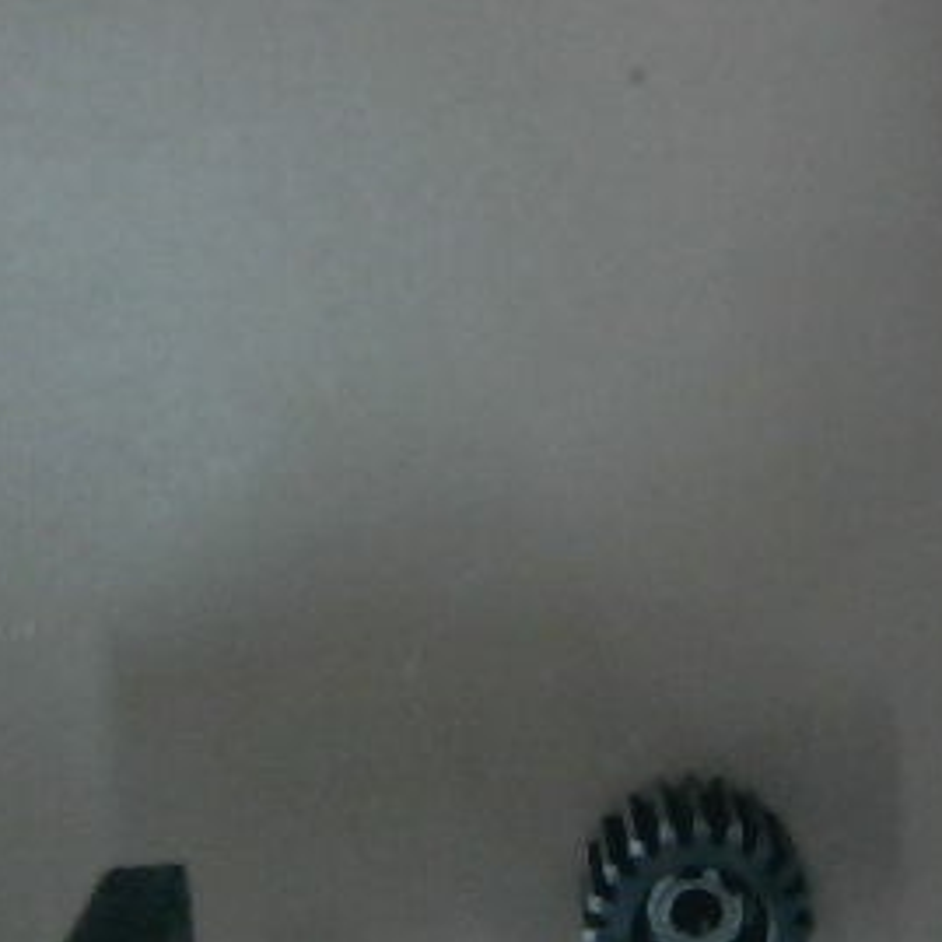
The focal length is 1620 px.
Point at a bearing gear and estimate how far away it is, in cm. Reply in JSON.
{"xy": [698, 901], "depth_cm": 15.7}
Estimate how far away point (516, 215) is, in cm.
15.3
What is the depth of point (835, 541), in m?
0.158
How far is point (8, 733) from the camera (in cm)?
15.8
